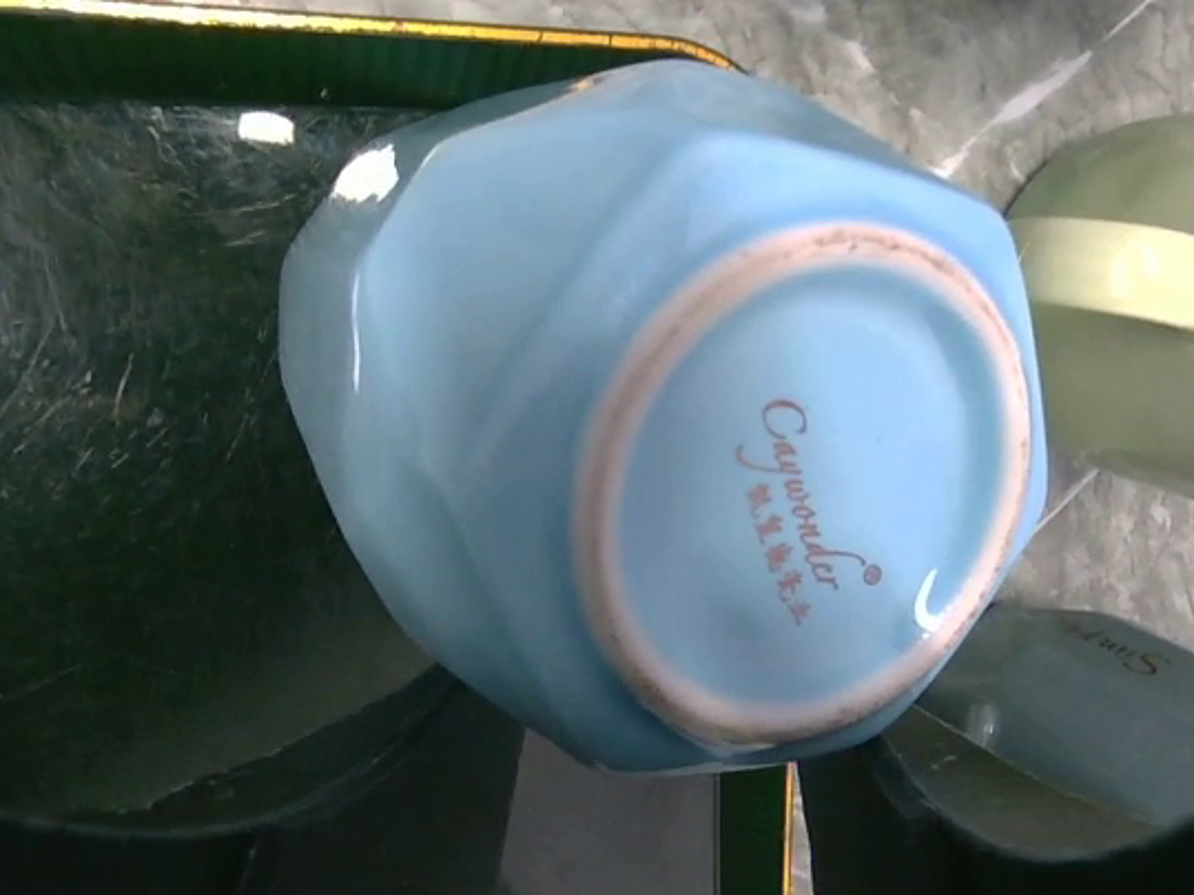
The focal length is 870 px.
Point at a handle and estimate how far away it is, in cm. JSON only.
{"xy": [1155, 275], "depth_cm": 13.8}
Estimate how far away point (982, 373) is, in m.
0.080
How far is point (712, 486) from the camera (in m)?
0.075
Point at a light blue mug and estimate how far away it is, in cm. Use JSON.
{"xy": [659, 371], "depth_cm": 7.1}
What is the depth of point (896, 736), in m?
0.093
